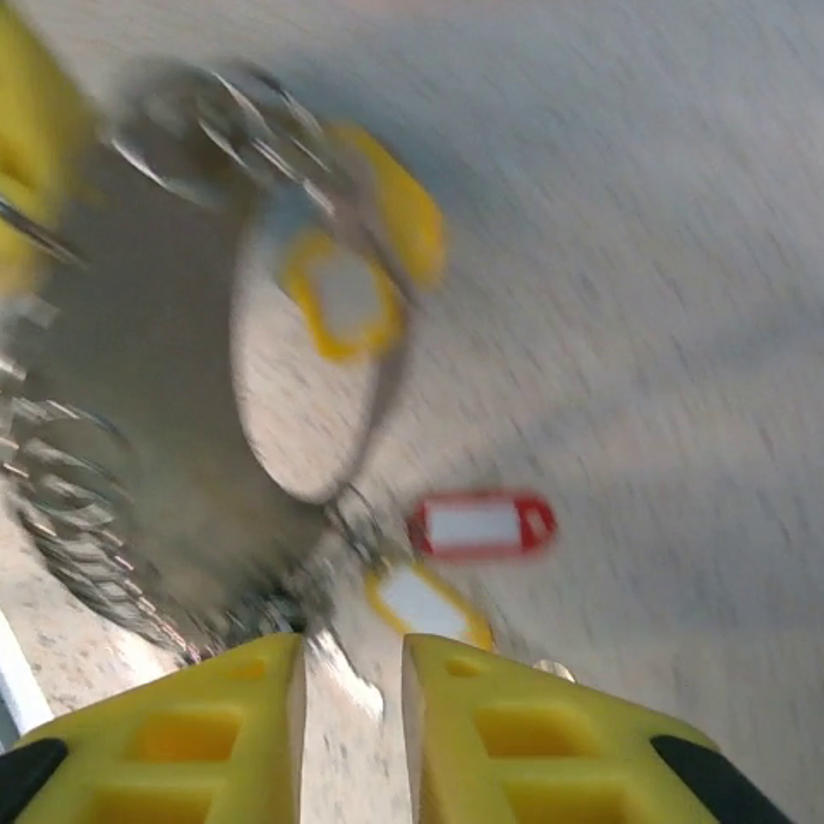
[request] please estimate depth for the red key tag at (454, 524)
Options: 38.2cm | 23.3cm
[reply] 23.3cm
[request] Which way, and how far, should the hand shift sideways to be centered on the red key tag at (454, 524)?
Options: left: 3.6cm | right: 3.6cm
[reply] right: 3.6cm
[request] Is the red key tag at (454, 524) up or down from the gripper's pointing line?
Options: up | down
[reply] down
